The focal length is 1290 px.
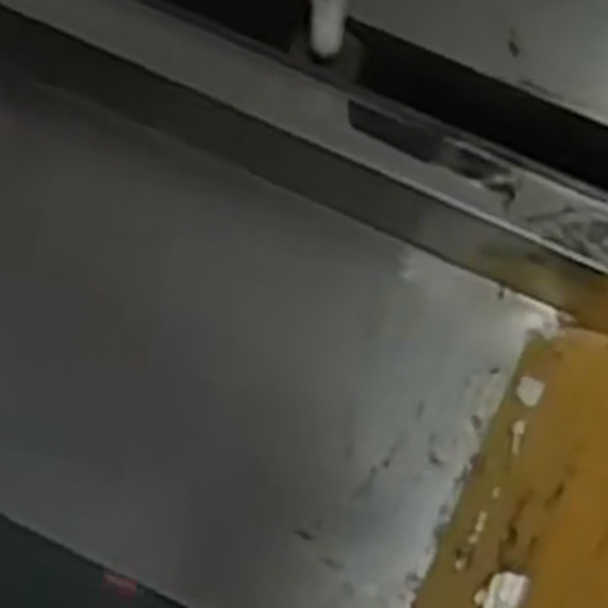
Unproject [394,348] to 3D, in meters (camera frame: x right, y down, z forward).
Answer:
(0.052, 0.025, 0.742)

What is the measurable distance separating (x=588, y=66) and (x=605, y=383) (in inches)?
7.87

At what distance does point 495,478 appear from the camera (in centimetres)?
72.4

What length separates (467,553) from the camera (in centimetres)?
71.0

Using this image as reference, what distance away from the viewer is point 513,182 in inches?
27.16

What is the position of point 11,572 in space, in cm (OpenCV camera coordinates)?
(-26.1, 23.9, 116.0)

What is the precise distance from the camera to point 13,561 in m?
1.161

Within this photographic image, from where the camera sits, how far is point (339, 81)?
0.726 metres

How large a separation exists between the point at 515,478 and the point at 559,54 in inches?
10.69

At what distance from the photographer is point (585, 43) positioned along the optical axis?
80.2 cm

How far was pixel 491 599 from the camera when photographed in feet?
2.307

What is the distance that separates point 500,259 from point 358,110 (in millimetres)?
116

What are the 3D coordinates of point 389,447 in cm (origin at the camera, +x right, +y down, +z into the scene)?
(4.7, 8.0, 72.7)

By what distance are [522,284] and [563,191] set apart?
0.065 metres

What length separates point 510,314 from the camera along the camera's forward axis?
30.05 inches

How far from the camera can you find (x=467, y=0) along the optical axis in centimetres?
83.7
